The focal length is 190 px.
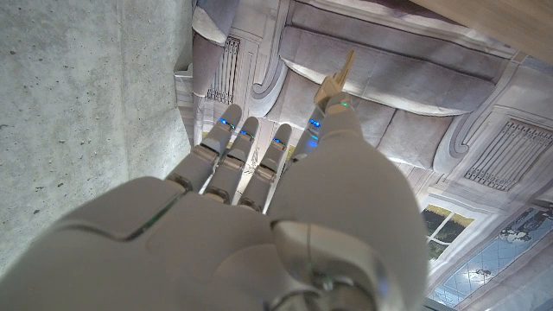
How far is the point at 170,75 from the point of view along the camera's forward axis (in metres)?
0.618

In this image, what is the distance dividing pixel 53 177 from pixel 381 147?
81.9cm

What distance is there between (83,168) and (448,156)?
1003 mm

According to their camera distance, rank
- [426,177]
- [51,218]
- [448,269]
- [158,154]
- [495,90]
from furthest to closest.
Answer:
[448,269] → [158,154] → [426,177] → [495,90] → [51,218]

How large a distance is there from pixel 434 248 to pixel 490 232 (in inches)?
7.17

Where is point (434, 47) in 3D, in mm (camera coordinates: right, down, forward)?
(405, -272, 497)

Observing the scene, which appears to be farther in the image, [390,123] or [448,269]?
[448,269]

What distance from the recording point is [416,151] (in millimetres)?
613

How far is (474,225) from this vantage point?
0.692 m

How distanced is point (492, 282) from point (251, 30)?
1.275 meters

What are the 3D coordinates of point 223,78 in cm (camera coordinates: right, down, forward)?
(-17.1, -24.2, 60.2)

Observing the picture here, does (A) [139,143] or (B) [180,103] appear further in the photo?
(B) [180,103]

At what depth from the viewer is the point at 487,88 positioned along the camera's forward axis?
0.511m

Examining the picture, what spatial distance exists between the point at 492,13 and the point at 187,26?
73.3 centimetres

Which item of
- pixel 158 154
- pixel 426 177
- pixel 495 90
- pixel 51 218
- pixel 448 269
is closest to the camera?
pixel 51 218

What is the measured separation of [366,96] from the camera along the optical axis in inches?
22.73

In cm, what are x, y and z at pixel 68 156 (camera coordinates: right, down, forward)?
(-43.8, -0.9, 40.1)

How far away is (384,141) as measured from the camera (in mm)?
603

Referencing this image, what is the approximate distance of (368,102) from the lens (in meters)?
0.578

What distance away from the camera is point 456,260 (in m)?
0.782

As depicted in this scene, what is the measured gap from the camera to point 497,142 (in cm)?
56.8

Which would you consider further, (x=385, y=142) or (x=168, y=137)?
(x=168, y=137)

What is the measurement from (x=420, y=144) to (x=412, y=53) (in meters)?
0.249
